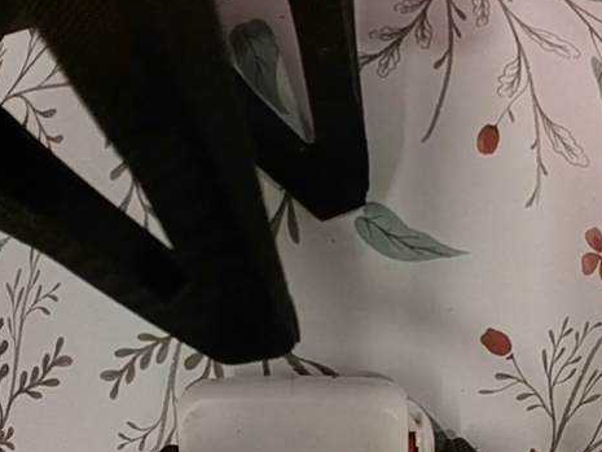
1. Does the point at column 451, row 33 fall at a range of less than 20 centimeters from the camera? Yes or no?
yes
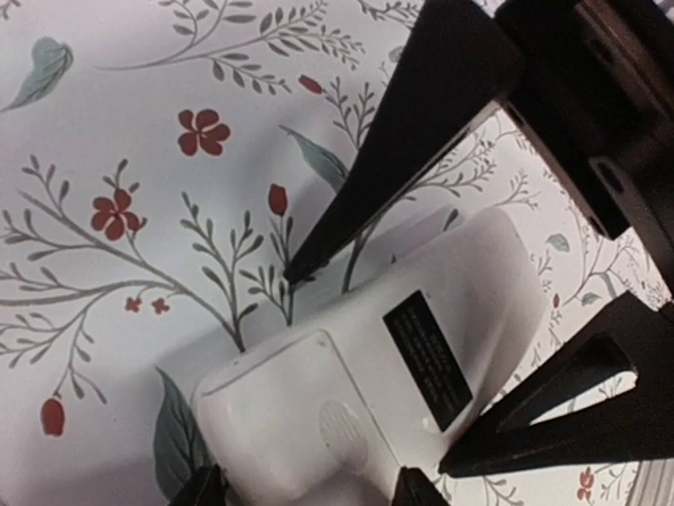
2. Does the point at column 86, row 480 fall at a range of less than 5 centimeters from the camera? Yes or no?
no
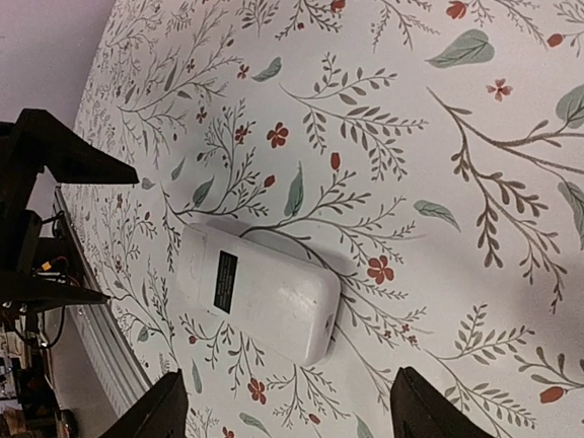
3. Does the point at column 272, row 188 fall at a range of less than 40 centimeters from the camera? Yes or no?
yes
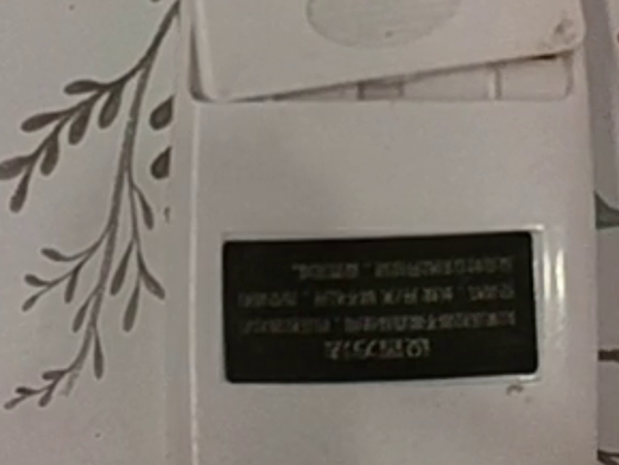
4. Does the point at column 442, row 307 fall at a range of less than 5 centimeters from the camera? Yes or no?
no
